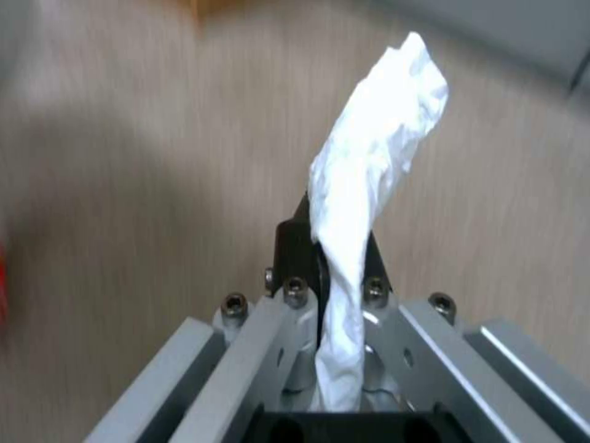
### How far into the scene is the point at x=589, y=78, counting from the camera in cm? Format: JSON
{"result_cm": 48.0}

### How far away does the point at x=515, y=31 sit from the point where this was shot in cm? Format: JSON
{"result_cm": 50.9}

### Tell me the distance from the camera to the point at x=509, y=42. (Unit: cm) Format: JSON
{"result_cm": 52.0}

### Could you check which is nearer to the camera, the point at x=56, y=216 or the point at x=255, y=120? Format: JSON
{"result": "point at x=56, y=216"}

### What's the depth to the point at x=500, y=282 in cm? Format: JSON
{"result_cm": 24.1}

### Camera distance of the point at x=93, y=18 in cm? Format: JSON
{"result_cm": 41.4}

### If you measured straight from the point at x=515, y=31 to the point at x=589, y=78 with a ruler, what would you get in cm? Format: JSON
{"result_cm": 12.4}

